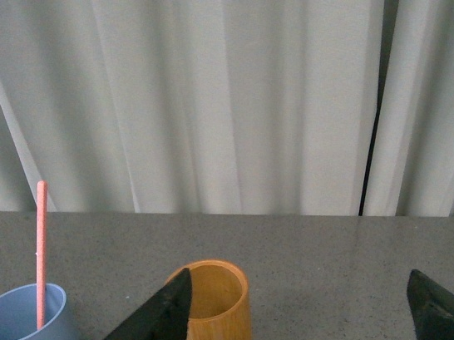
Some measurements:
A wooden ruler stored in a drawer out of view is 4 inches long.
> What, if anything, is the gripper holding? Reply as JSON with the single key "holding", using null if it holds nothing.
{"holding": null}
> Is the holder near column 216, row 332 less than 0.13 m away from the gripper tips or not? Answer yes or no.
no
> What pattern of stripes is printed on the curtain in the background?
None; the curtain is plain.
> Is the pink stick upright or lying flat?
The pink stick is standing upright.
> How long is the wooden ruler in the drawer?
4 inches
